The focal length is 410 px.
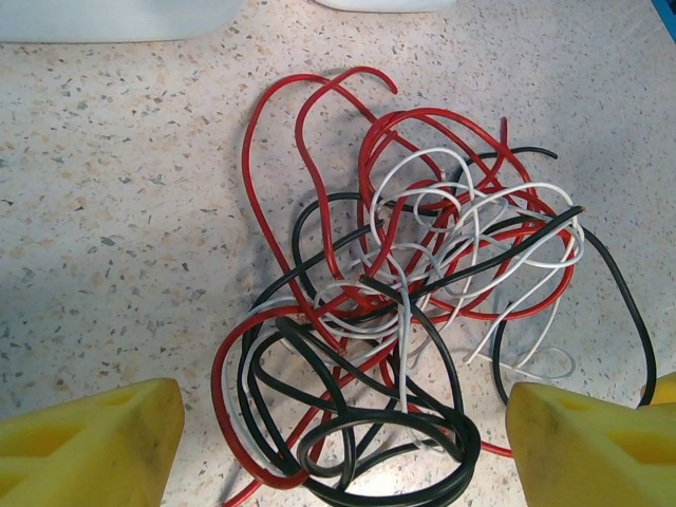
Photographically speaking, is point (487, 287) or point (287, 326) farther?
point (487, 287)

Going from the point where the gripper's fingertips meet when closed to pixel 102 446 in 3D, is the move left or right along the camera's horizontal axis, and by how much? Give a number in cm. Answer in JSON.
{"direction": "left", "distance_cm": 3.9}

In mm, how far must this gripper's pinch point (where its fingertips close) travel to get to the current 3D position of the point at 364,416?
19

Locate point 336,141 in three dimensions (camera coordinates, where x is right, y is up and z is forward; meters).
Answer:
(-0.001, 0.058, 0.212)

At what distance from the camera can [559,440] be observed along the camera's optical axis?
7.3 centimetres

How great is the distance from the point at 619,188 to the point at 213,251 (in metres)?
0.31

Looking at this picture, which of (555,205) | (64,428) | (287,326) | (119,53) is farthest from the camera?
(555,205)

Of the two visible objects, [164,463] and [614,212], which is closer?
[164,463]

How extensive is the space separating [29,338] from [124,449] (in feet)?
0.30

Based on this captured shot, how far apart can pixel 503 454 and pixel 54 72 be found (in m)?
0.26

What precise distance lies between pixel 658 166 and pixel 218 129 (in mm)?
368

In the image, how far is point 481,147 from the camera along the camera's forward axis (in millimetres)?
258

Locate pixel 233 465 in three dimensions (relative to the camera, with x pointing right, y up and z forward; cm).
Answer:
(-3.8, -7.8, 15.1)

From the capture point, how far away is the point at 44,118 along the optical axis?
0.513 feet

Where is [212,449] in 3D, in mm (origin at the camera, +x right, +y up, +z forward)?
(-46, -72, 149)

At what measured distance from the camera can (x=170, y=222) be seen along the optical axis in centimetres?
16.6

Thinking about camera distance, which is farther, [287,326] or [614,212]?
[614,212]

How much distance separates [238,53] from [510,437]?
0.652ft

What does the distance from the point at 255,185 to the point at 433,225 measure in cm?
8.7

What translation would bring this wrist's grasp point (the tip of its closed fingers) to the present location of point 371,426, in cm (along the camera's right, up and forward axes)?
(1.3, -4.1, 8.4)

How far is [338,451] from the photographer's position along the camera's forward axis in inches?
6.63

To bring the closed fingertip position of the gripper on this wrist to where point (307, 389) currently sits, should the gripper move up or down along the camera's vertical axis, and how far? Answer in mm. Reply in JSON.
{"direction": "down", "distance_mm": 22}

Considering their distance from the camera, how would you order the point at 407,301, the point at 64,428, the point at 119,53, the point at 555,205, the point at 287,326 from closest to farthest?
1. the point at 64,428
2. the point at 287,326
3. the point at 407,301
4. the point at 119,53
5. the point at 555,205

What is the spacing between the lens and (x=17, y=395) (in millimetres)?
130

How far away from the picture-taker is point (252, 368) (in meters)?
0.15

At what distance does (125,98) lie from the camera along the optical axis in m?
0.17

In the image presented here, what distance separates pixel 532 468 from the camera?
0.08 m
